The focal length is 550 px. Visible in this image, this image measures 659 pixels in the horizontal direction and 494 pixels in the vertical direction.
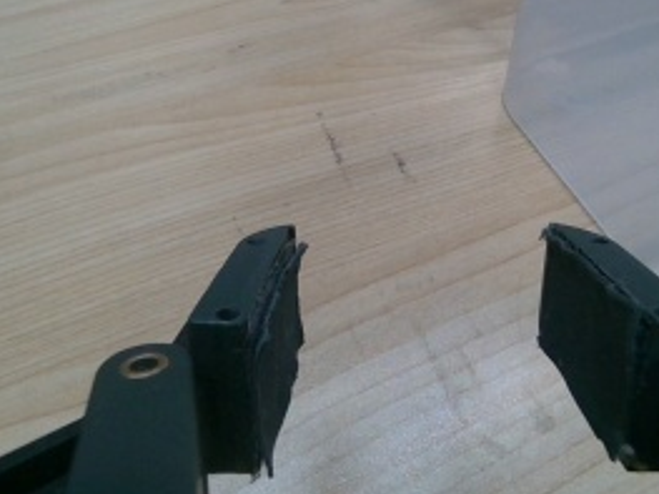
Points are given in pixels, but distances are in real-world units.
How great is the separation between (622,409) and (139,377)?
0.066 metres

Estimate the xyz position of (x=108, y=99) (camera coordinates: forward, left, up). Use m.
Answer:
(0.236, 0.093, 0.063)

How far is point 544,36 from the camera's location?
6.86 inches

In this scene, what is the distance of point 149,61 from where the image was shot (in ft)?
0.814

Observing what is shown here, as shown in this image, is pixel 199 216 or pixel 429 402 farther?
pixel 199 216

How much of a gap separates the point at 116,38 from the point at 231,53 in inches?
2.28

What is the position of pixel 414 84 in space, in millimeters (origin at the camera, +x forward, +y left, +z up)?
(227, -36, 69)

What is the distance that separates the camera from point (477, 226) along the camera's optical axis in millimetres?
185

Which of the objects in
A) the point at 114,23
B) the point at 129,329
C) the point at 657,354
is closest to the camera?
the point at 657,354

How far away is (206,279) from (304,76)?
10.3 cm

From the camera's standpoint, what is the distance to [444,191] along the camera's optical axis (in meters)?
0.194

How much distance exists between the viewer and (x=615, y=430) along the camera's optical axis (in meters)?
0.077

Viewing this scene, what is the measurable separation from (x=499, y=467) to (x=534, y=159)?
11.2cm

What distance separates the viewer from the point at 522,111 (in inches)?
7.92

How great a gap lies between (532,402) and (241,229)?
11.0 cm

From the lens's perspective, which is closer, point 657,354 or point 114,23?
point 657,354

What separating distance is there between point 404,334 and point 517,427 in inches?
1.62

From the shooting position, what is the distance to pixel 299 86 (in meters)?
0.231

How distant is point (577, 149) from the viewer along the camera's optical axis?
17.8 cm

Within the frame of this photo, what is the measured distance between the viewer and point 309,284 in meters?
0.179

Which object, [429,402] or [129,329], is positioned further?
[129,329]

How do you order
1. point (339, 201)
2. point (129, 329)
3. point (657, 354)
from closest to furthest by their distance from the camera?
point (657, 354)
point (129, 329)
point (339, 201)

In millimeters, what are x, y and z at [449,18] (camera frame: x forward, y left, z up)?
(248, -56, 107)
